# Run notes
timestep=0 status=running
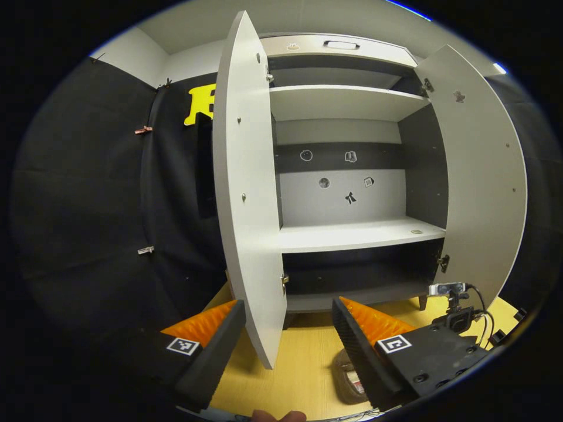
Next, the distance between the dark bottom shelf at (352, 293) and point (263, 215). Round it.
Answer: 38 centimeters.
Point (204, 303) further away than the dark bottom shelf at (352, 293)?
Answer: Yes.
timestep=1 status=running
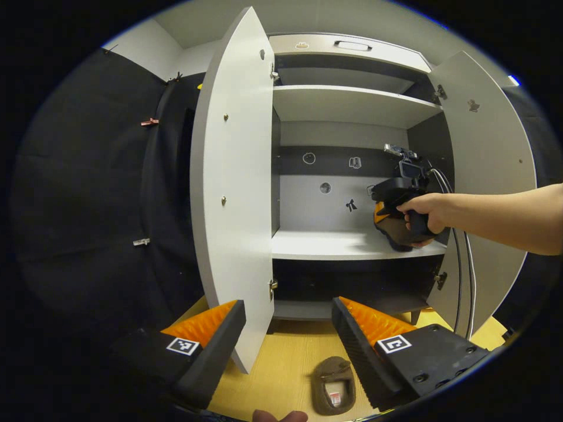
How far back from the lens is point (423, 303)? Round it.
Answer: 35 centimeters.
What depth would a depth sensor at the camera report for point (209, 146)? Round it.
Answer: 15 centimeters.
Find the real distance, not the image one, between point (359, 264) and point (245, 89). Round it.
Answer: 67 centimeters.
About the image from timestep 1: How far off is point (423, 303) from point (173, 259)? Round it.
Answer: 108 centimeters.
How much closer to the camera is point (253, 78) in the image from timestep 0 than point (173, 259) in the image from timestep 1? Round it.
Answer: 60 centimeters.
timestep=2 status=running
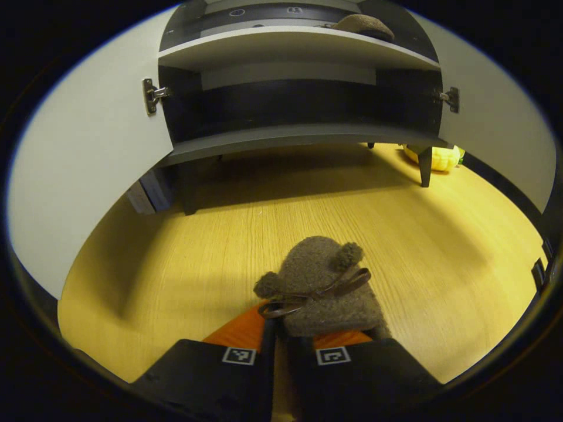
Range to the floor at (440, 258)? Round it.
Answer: 17 centimeters.
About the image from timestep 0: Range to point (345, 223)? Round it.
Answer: 61 centimeters.
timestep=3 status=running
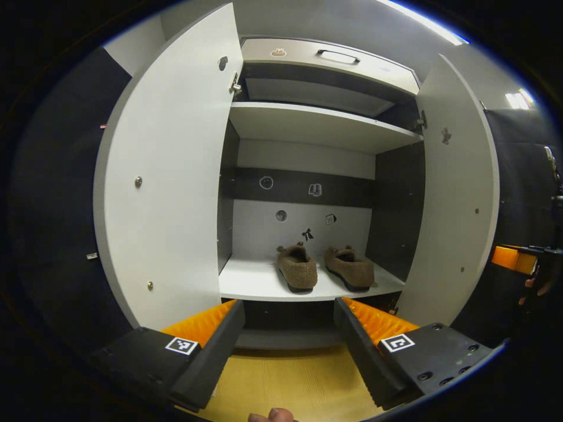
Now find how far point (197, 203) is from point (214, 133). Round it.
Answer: 13 centimeters.
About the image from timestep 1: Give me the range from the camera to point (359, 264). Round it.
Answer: 62 centimeters.
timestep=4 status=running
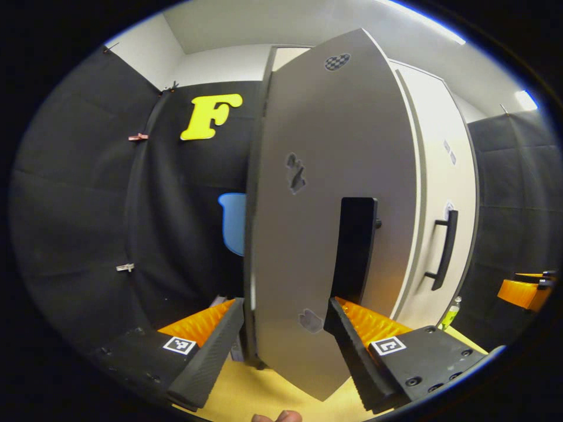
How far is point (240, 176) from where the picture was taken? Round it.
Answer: 81 centimeters.
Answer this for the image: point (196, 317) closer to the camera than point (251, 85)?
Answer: Yes.
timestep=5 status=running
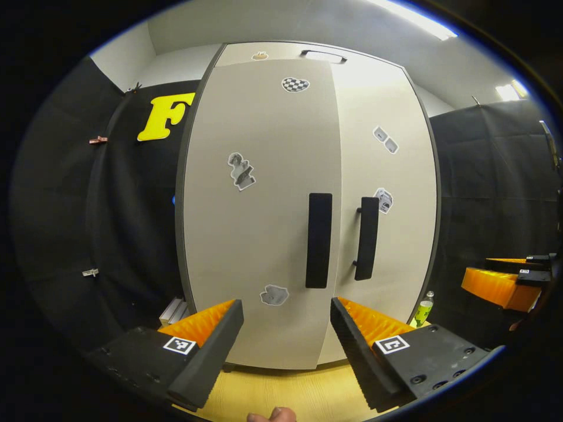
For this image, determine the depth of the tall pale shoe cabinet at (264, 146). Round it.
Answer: 24 centimeters.
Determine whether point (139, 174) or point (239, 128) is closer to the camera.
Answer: Point (239, 128).
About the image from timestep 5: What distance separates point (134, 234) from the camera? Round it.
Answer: 65 centimeters.
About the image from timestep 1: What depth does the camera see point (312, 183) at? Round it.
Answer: 65 centimeters.
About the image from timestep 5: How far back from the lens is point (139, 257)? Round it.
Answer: 66 centimeters.
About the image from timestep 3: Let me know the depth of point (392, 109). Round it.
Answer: 47 centimeters.
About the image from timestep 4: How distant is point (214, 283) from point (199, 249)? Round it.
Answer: 20 centimeters.
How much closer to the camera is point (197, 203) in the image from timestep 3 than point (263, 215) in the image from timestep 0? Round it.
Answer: 4 centimeters.
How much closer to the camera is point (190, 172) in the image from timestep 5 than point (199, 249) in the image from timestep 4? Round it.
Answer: 53 centimeters.
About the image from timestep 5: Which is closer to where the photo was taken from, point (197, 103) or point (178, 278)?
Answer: Point (197, 103).
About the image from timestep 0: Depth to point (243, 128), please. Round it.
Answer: 20 centimeters.
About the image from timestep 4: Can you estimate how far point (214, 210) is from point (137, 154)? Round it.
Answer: 51 centimeters.
